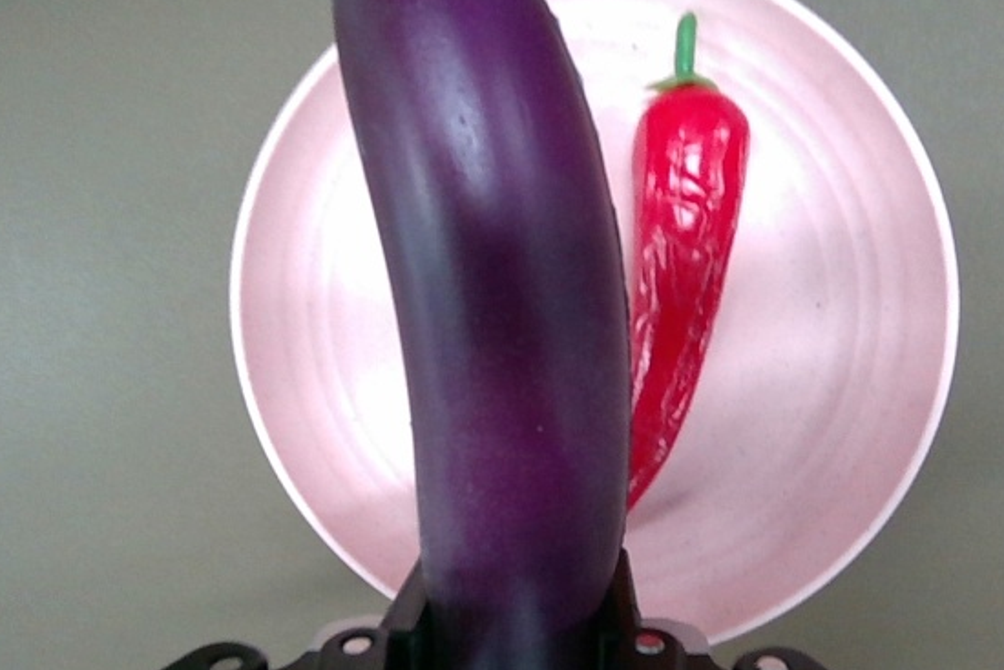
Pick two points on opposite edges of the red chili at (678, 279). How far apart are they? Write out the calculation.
Real size ≈ 11.2 cm
Endpoints: (658, 476), (699, 73)
Size in the image = √((699 - 658)² + (476 - 73)²) = 405 px
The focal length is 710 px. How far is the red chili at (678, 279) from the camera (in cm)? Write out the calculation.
Depth = focal length × real size / size in the image = 710 × 11.2 / 405 = 19.6 cm
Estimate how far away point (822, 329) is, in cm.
20.5
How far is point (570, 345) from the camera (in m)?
0.109
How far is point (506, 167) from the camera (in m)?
0.098
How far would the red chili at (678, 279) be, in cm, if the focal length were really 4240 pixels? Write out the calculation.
Depth = focal length × real size / size in the image = 4240 × 11.2 / 405 = 117.3 cm
